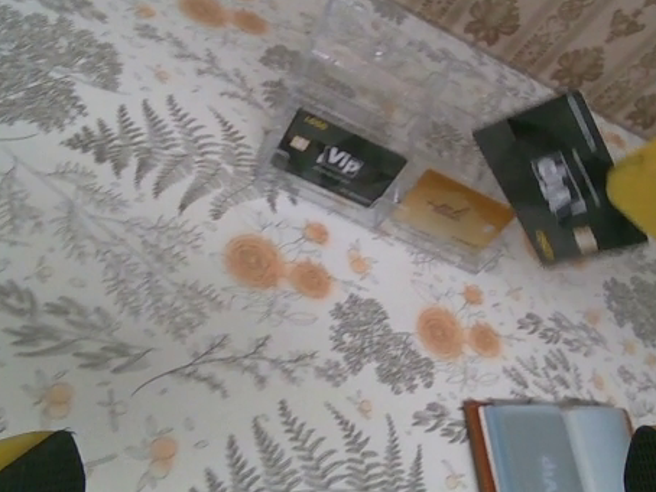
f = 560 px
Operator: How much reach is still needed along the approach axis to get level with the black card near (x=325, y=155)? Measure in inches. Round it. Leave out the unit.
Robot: 13
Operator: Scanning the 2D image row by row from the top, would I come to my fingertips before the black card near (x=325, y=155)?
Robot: no
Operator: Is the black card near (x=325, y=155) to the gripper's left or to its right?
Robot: left
